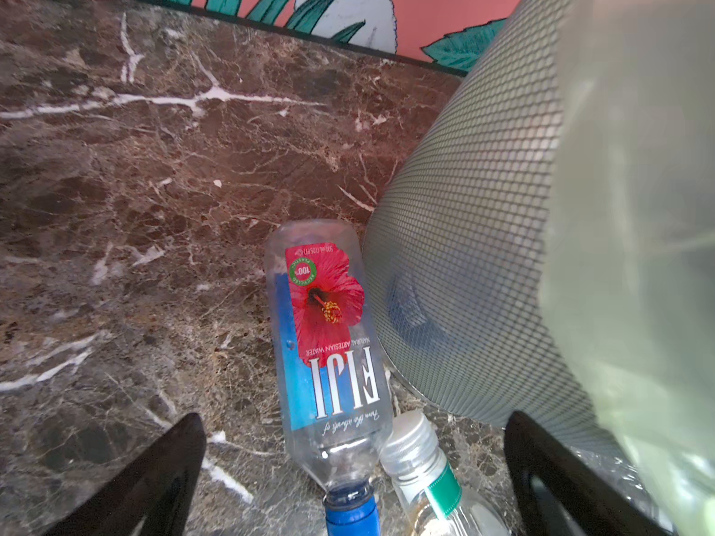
**Question:** does the red flower label sit within 5 centimetres of the gripper's straight-ahead line? (yes/no)
**Answer:** Yes

**Question:** With respect to the picture, does the blue-labelled bottle head down or up to reach the red flower label?
**Answer:** Up

